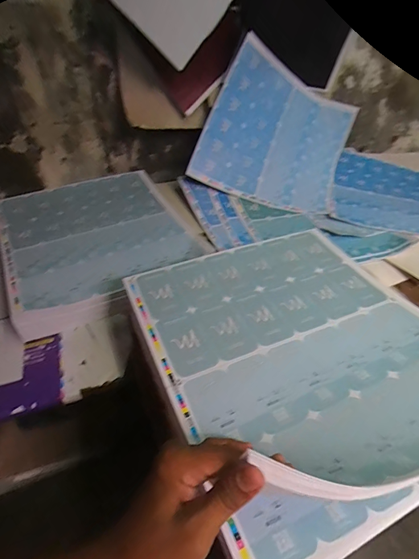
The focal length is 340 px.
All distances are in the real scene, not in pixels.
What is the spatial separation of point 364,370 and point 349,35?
0.880 meters

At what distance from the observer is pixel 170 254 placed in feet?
2.143

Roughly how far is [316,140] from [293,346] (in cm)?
69.0

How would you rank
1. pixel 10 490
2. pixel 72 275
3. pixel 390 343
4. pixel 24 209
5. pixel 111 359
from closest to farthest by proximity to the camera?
pixel 390 343
pixel 111 359
pixel 72 275
pixel 24 209
pixel 10 490

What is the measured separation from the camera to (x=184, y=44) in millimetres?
639

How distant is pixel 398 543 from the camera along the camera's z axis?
1.549 ft

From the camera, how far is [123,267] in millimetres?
615

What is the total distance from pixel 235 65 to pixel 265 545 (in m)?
0.903

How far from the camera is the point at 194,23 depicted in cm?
60.2

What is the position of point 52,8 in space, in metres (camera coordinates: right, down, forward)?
(-0.303, -0.522, 0.646)

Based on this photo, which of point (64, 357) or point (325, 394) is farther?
point (64, 357)

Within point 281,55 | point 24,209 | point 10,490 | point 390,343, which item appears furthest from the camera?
point 10,490

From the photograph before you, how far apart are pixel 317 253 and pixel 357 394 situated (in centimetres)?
26.7

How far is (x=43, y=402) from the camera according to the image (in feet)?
1.638

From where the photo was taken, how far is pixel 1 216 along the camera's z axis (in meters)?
0.754

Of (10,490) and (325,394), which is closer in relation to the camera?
(325,394)

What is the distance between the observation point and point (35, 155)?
0.822 meters

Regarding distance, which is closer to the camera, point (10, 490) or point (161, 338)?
point (161, 338)

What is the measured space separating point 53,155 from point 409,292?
2.883ft

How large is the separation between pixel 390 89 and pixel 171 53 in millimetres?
748

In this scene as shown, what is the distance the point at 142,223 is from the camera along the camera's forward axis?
2.389 feet

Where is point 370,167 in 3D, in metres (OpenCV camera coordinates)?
(0.512, -0.356, 1.066)

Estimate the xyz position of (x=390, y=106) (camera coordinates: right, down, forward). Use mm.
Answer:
(579, -554, 1074)
